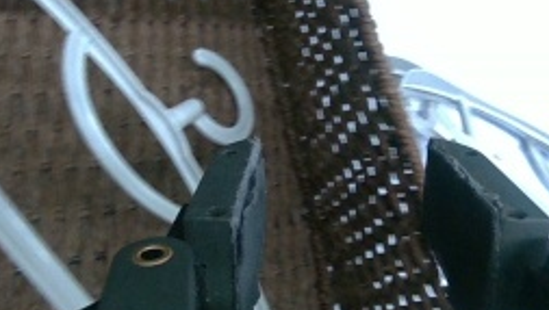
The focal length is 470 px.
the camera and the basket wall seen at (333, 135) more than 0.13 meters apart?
yes
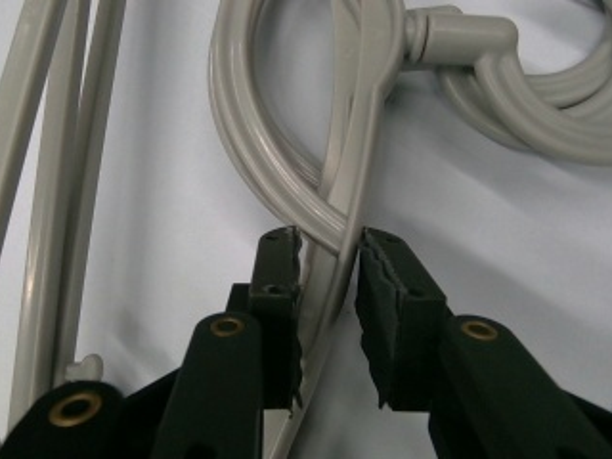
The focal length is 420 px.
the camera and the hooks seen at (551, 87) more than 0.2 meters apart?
no
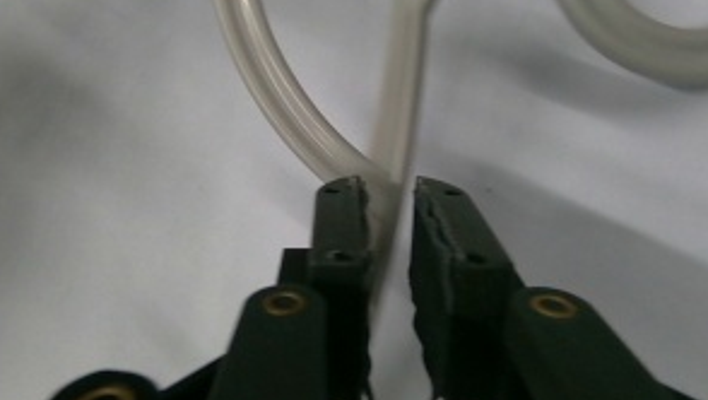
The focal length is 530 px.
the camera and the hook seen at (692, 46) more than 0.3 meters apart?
no
